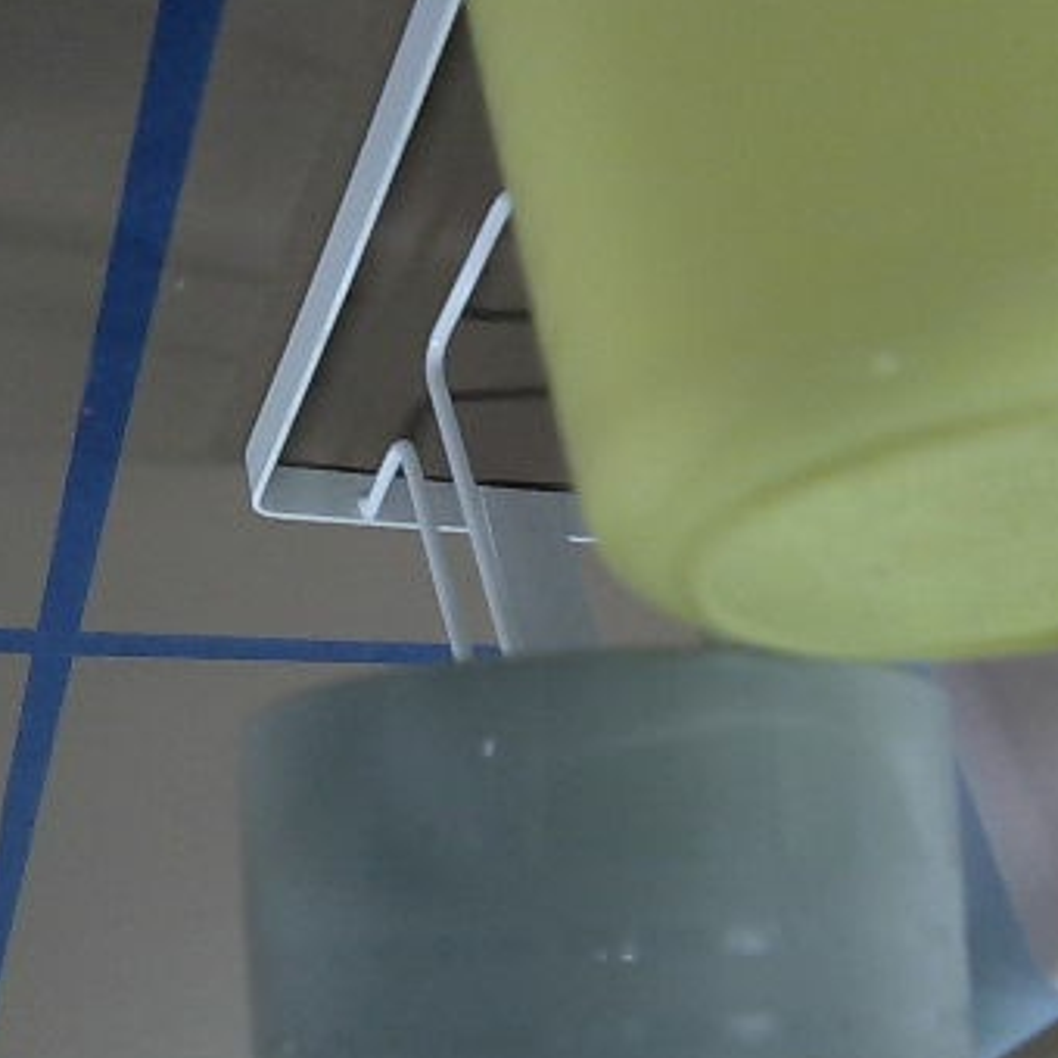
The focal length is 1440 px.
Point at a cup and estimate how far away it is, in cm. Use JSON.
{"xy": [611, 950], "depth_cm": 10.6}
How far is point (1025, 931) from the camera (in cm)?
19.4
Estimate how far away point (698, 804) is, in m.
0.108
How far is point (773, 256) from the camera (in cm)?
8.3
